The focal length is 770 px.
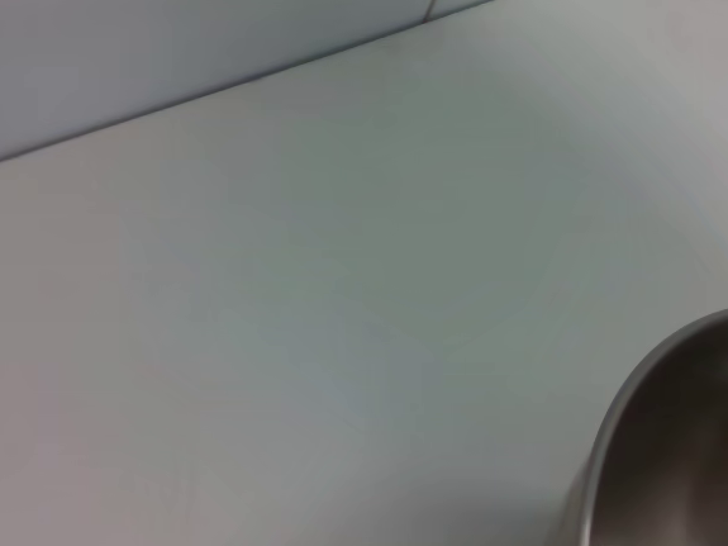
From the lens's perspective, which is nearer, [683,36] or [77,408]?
[77,408]

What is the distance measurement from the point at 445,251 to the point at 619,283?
0.09 meters

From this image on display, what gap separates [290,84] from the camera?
38.7 centimetres

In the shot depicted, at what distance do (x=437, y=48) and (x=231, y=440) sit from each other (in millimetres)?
268

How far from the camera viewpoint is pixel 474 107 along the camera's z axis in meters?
0.42

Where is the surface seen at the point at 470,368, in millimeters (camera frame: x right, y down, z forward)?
(43, 39, 314)

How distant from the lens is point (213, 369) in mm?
282

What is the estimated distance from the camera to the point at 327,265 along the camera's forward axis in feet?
1.07

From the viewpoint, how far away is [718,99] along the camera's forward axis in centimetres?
49.2

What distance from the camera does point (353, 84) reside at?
401 mm

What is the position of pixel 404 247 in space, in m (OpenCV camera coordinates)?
(0.018, -0.011, 0.344)

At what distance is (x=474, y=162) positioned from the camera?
390mm

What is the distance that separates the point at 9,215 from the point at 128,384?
0.281 feet

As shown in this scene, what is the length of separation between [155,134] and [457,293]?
5.94 inches

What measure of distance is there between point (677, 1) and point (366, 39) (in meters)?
0.27

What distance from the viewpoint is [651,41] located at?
513 millimetres

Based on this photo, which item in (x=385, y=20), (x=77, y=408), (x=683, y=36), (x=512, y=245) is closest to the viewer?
(x=77, y=408)

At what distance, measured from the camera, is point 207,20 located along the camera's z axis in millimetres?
335

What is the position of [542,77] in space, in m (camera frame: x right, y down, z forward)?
(0.104, -0.114, 0.452)

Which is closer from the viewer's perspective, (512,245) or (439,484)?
(439,484)

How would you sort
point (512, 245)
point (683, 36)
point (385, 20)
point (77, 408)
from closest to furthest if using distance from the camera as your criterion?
point (77, 408), point (512, 245), point (385, 20), point (683, 36)

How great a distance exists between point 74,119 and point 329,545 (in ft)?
0.66

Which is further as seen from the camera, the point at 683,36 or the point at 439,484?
the point at 683,36
